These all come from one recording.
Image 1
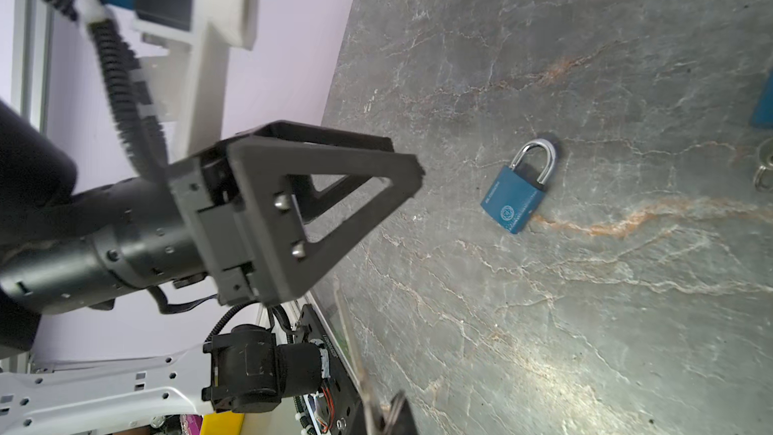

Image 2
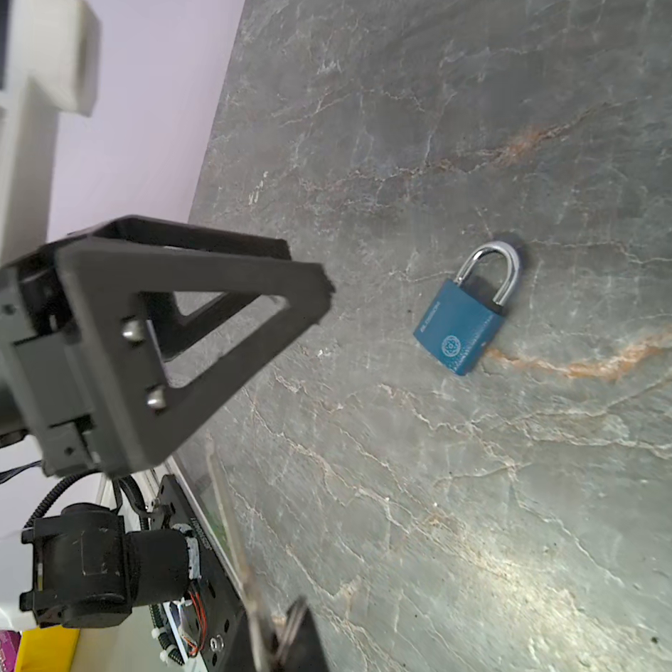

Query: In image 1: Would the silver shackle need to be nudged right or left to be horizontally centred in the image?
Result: left
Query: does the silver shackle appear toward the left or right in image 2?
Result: right
